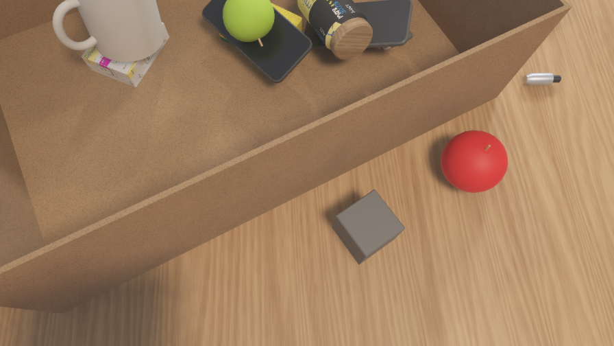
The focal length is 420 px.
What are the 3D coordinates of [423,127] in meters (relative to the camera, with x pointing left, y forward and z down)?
(-0.147, 0.534, -0.057)

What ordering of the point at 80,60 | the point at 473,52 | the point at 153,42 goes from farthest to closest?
1. the point at 80,60
2. the point at 153,42
3. the point at 473,52

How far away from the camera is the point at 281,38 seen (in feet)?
1.773

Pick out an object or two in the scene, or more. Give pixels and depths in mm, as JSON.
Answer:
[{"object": "plug", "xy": [541, 79], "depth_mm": 577}, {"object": "phone", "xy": [275, 43], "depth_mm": 541}, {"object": "mug", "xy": [114, 27], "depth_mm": 486}, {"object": "block", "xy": [366, 226], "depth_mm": 455}]

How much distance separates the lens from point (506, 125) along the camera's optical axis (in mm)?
567

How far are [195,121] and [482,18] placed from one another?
38.8cm

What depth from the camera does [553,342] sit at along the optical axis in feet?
1.538

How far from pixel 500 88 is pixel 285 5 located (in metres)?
0.325

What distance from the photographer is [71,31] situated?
23.61 inches

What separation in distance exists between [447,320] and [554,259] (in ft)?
0.500

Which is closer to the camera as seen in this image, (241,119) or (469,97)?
(469,97)

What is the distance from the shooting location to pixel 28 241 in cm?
45.6

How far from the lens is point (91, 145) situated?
1.762 ft

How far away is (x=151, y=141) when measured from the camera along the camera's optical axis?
54.1cm

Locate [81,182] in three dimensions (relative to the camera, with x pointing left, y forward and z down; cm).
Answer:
(27.6, 51.9, 1.1)

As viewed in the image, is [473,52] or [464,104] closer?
[473,52]

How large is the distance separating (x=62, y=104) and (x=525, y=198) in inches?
23.96

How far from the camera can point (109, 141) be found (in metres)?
0.539
